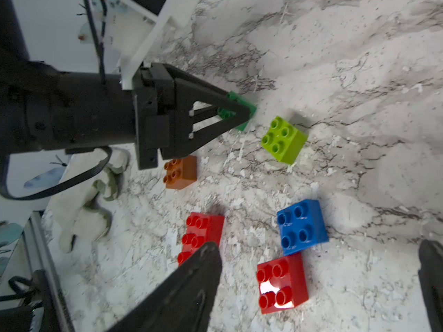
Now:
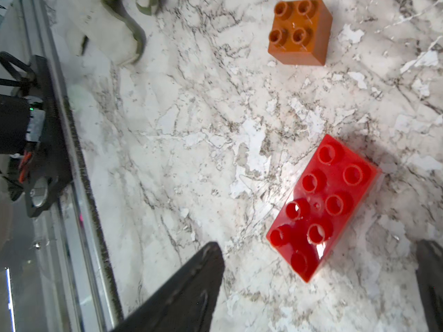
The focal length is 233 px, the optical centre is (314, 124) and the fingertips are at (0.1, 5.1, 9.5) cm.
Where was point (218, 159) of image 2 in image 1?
[157, 263]
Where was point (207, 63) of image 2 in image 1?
[146, 210]
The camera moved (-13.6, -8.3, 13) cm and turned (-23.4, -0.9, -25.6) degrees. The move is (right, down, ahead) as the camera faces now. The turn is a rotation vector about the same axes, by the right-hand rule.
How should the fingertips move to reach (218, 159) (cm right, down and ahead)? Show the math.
Match in image 1: (157, 263)
Lens distortion: small, but non-square pixels can throw off triangulation
Depth: about 17.5 cm
Right of the camera = (x - centre x) * depth / focal length = (218 - 314) * 17.5 / 233 = -7.2 cm
Down from the camera = (y - centre y) * depth / focal length = (159 - 124) * 17.5 / 233 = 2.6 cm
Offset = (right, down, depth) - fingertips = (-7.2, 2.6, 17.5) - (0.1, 5.1, 9.5) = (-7.3, -2.5, 8.0) cm
Between the fingers? no
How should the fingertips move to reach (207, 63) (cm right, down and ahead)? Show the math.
Match in image 1: (146, 210)
Lens distortion: small
Without the rotation = (146, 210) rotated by (23.4, 0.9, 25.6) degrees = (152, 36)
Shift in x = 152 - 207 = -55 px
Pixels from centre = 152 - 314 = -162 px
Depth = (focal length * move right - pixels from centre * move ahead) / shift = (233 * (-13.6) - (-162) * 13) / (-55) = (-3168.8 - (-2106)) / (-55) = -1062.8 / (-55) = 19.3 cm
Right of the camera: about -8.8 cm
Down from the camera: about -4.7 cm
Offset = (right, down, depth) - fingertips = (-8.8, -4.7, 19.3) - (0.1, 5.1, 9.5) = (-8.9, -9.8, 9.8) cm
Between the fingers? no
